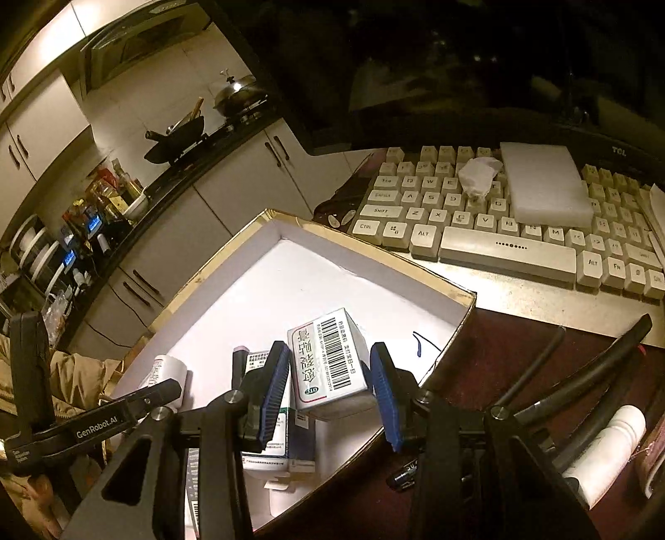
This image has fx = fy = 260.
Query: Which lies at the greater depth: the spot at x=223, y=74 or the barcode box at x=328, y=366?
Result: The spot at x=223, y=74.
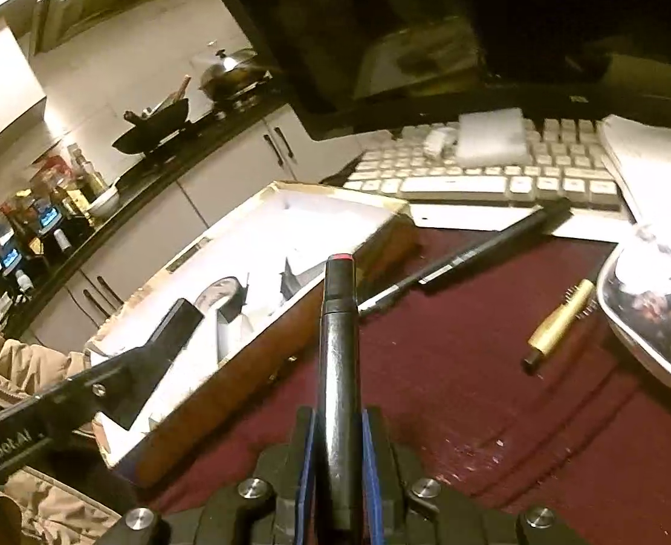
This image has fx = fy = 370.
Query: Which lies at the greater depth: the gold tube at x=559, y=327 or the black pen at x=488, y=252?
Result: The black pen.
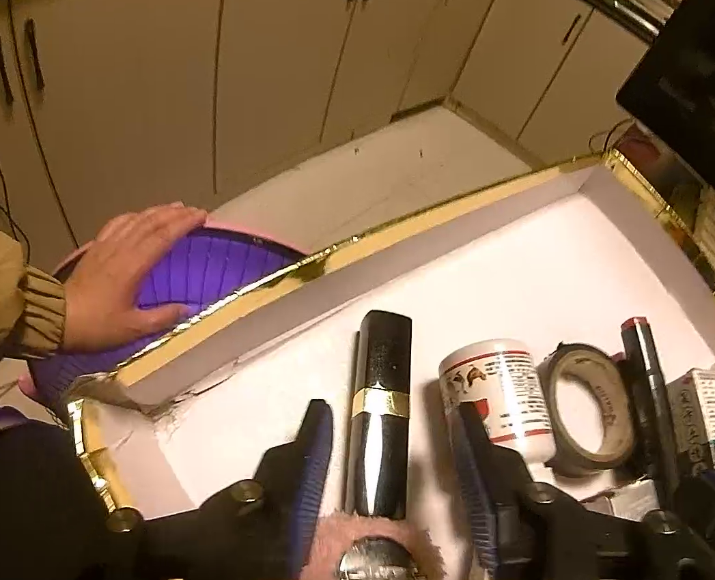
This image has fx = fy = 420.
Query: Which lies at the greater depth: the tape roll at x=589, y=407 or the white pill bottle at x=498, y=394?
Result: The tape roll.
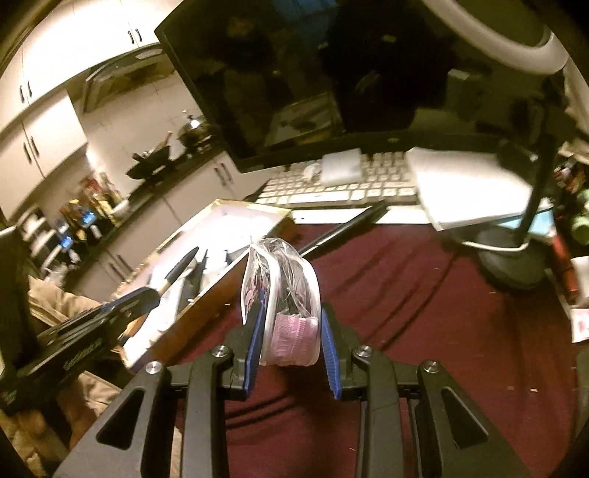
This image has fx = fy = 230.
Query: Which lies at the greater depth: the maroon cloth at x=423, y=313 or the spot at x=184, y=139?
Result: The spot at x=184, y=139.
